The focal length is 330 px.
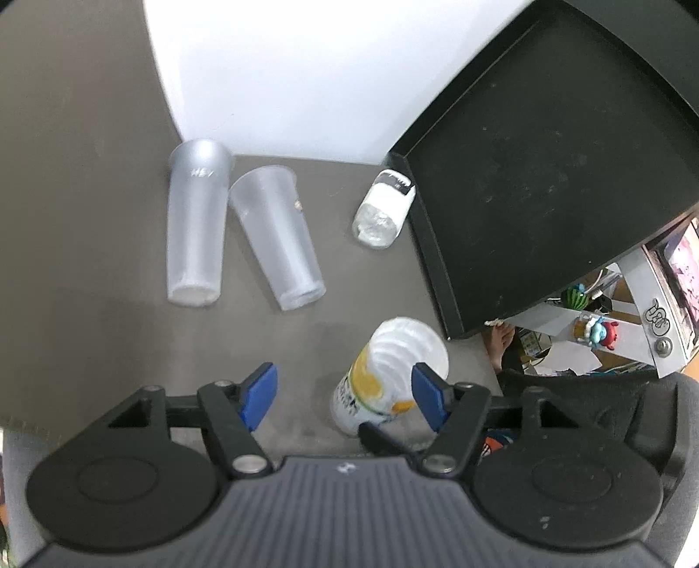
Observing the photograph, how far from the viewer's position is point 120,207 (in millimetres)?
234

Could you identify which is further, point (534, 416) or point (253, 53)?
point (253, 53)

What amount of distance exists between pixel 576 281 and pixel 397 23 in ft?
1.24

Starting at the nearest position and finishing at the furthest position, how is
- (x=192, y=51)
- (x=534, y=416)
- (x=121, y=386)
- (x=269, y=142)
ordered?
(x=534, y=416) → (x=121, y=386) → (x=192, y=51) → (x=269, y=142)

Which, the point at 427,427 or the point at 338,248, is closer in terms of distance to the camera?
the point at 427,427

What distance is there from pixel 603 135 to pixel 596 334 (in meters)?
0.22

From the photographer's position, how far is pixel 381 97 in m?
0.41

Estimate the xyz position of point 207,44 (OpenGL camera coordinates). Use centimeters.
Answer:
(-16.9, 30.8, -28.6)

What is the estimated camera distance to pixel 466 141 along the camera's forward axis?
413 millimetres

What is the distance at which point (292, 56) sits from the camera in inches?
13.07

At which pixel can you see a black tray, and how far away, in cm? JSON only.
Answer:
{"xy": [546, 166], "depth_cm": 31.1}

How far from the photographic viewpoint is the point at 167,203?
338 millimetres

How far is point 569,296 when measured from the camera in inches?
13.03

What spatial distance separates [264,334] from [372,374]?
6.09 inches

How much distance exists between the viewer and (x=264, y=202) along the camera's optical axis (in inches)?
13.25

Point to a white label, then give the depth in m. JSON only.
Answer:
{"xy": [384, 206], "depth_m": 0.390}

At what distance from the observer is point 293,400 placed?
0.31 meters

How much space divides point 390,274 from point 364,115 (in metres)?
0.25

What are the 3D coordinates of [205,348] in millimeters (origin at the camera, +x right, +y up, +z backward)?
(-140, -53, -305)
